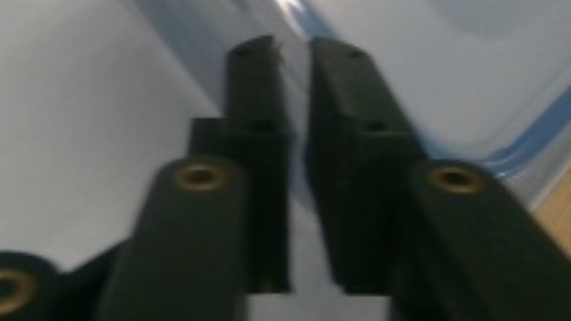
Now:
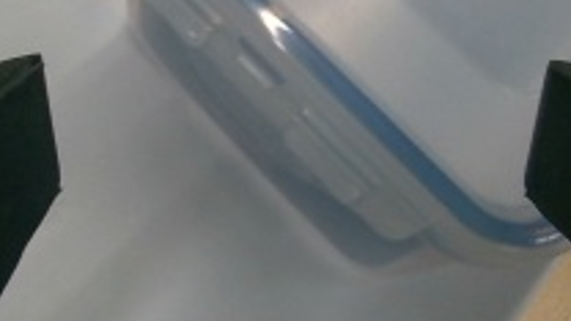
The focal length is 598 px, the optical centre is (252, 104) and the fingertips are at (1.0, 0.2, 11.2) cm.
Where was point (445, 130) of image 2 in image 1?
[408, 68]
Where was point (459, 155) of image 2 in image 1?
[422, 92]
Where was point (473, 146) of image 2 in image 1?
[440, 89]
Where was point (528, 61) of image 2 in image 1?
[493, 14]
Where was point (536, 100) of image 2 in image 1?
[500, 50]
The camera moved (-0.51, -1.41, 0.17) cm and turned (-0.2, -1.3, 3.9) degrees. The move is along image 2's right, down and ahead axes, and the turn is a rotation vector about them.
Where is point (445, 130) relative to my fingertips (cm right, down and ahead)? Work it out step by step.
Same point in image 1: (408, 68)
Lens distortion: small
Corrected for the turn = (408, 68) rotated by (0.2, 1.3, -3.9) degrees = (420, 55)
Disparity in y = 55 − 130 = -75 px
Pixels from centre = 55 − 104 = -49 px
Depth = (focal length × move down − pixels from centre × move ahead) ÷ disparity = (598 × (-1.41) − (-49) × 0.17) ÷ (-75) = (-843.18 − (-8.33)) ÷ (-75) = -834.85 ÷ (-75) = 11.1 cm
Right of the camera = (x − centre x) × depth ÷ focal length = (445 − 252) × 11.1 ÷ 598 = 3.6 cm
Down from the camera = (y − centre y) × depth ÷ focal length = (130 − 104) × 11.1 ÷ 598 = 0.5 cm
Offset = (right, down, depth) − fingertips = (3.6, 0.5, 11.1) − (1.0, 0.2, 11.2) = (2.6, 0.3, -0.1) cm
Between the fingers? maybe
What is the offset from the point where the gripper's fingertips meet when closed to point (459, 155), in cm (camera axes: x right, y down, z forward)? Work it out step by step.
Same point in image 1: (422, 92)
Lens distortion: small
Corrected for the turn = (422, 92) rotated by (0.2, 1.3, -3.9) degrees = (435, 78)
Disparity in y = 78 − 155 = -77 px
Pixels from centre = 78 − 104 = -26 px
Depth = (focal length × move down − pixels from centre × move ahead) ÷ disparity = (598 × (-1.41) − (-26) × 0.17) ÷ (-77) = (-843.18 − (-4.42)) ÷ (-77) = -838.76 ÷ (-77) = 10.9 cm
Right of the camera = (x − centre x) × depth ÷ focal length = (459 − 252) × 10.9 ÷ 598 = 3.8 cm
Down from the camera = (y − centre y) × depth ÷ focal length = (155 − 104) × 10.9 ÷ 598 = 0.9 cm
Offset = (right, down, depth) − fingertips = (3.8, 0.9, 10.9) − (1.0, 0.2, 11.2) = (2.8, 0.7, -0.3) cm
Between the fingers? maybe
